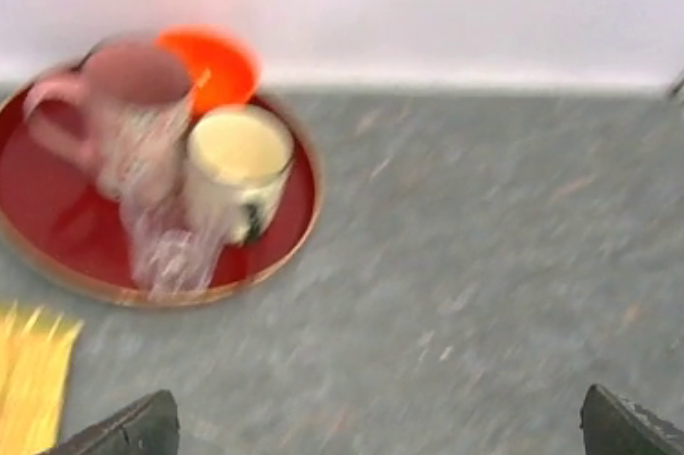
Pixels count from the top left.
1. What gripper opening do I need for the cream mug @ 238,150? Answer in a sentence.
The breadth of the cream mug @ 238,150 is about 8.5 centimetres.
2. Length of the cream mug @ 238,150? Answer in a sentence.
The object referred to as the cream mug @ 238,150 is roughly 12.2 centimetres long.
